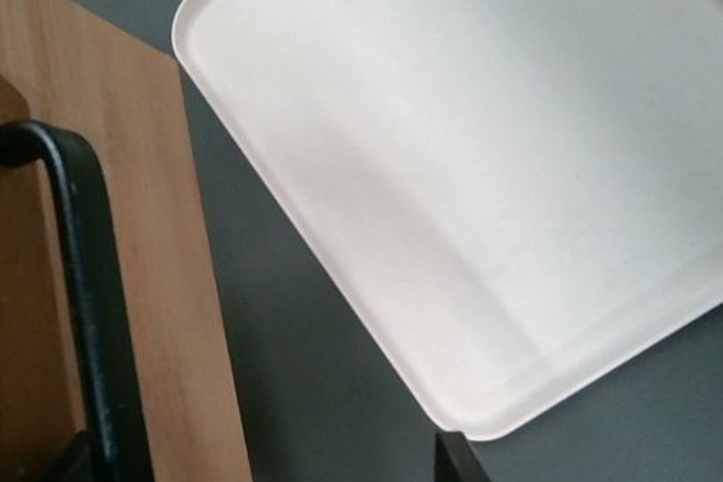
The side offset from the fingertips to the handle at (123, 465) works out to 29 millimetres to the left.
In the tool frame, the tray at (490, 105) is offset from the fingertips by 125 millimetres to the right, 118 millimetres up and 203 millimetres forward.
